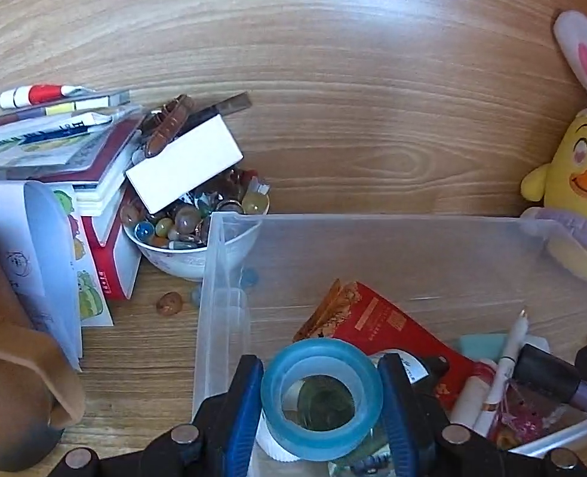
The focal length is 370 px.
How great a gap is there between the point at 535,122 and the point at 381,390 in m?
0.36

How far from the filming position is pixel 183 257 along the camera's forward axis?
225mm

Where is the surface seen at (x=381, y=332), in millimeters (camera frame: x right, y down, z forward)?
(51, 54, 201)

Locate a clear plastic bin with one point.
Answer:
(227, 269)

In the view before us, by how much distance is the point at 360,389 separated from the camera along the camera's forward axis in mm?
108

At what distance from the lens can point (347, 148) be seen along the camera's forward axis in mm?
315

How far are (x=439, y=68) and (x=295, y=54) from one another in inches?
4.98

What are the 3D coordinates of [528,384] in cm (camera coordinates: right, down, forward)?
(14.2, 8.6, 17.5)

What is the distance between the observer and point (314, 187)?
13.04 inches

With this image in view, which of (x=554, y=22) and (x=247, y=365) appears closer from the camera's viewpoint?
(x=247, y=365)

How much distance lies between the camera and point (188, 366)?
21.3 centimetres

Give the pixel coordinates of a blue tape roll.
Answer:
(286, 397)

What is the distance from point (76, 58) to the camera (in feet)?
0.76

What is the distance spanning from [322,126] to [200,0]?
147mm

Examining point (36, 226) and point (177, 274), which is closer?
point (36, 226)

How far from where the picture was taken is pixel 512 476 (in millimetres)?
56

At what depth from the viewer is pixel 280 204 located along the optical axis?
33.5 cm

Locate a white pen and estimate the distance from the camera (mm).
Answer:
(504, 371), 180 mm

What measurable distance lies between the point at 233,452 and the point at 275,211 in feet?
0.91
